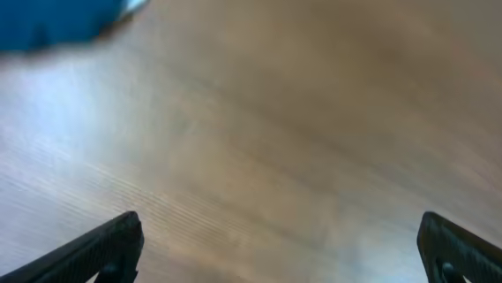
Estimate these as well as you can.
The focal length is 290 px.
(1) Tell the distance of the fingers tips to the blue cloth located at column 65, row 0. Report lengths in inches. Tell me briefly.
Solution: It's 9.3 in.
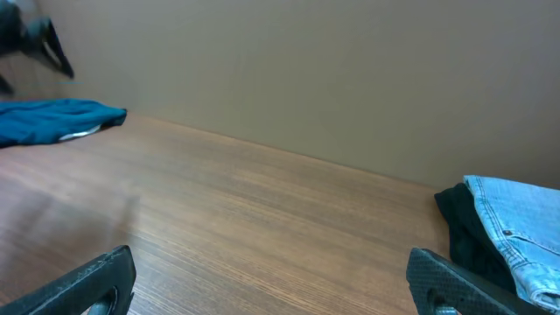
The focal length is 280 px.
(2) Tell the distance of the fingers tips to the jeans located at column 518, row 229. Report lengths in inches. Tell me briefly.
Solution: It's 15.5 in.
